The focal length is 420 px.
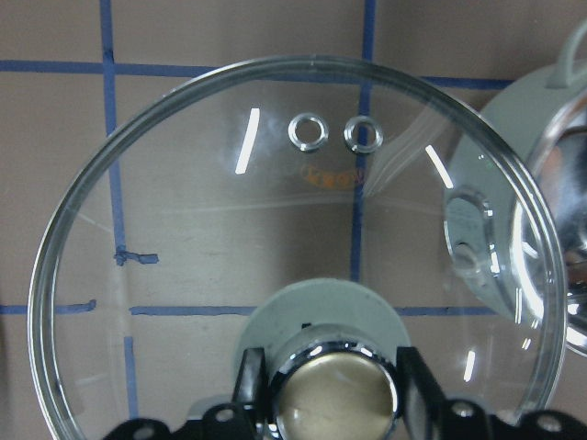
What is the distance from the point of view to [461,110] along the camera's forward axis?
0.650 ft

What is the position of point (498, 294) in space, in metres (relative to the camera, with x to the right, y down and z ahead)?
(0.133, 0.048, 0.275)

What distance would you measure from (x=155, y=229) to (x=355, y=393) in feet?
1.05

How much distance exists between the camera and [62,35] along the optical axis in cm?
36.7

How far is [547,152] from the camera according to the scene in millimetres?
303

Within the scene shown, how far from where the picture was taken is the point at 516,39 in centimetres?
38.5

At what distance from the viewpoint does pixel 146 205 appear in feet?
1.34

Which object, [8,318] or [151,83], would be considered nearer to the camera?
[151,83]

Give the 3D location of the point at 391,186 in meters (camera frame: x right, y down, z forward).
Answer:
(0.094, -0.033, 0.407)

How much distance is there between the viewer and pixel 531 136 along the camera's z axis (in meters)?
0.31

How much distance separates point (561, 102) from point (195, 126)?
0.978 feet

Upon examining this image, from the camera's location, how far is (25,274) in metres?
0.41

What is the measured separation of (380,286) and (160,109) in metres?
0.32

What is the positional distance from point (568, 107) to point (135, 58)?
0.35 metres

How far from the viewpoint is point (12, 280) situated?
41.6 centimetres

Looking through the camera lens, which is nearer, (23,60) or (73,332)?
(23,60)

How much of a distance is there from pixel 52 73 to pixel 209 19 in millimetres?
146

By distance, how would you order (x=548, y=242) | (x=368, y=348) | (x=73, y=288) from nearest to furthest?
(x=368, y=348) < (x=548, y=242) < (x=73, y=288)

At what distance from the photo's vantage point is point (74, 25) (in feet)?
1.21

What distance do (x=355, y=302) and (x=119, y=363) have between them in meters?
0.36

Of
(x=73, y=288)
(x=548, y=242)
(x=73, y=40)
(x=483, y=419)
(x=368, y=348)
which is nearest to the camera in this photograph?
(x=483, y=419)

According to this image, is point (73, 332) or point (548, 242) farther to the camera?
point (73, 332)

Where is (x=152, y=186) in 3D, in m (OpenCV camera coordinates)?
(-0.134, -0.031, 0.405)
